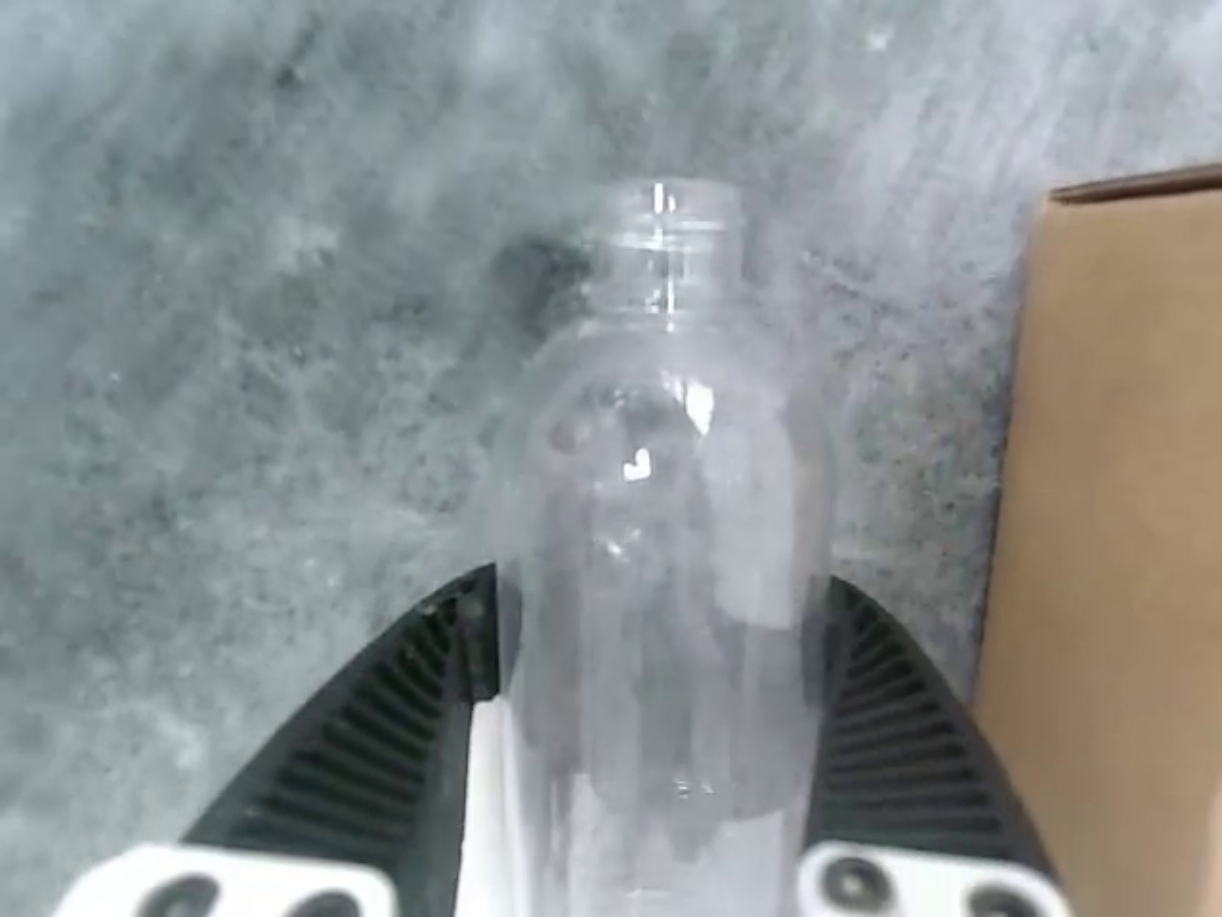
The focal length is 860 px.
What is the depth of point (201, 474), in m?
0.121
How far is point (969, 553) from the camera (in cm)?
14.1
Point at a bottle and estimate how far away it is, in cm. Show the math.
Location: (663, 482)
Endpoints: (495, 548), (827, 548)
Size in the image = 827 - 495 = 332 px
True size ≈ 5.0 cm
Distance = focal length × true size / size in the image = 860 × 5.0 / 332 = 13.0 cm
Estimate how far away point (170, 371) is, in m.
0.117
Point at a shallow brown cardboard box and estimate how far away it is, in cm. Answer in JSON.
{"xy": [1100, 667], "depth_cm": 11.6}
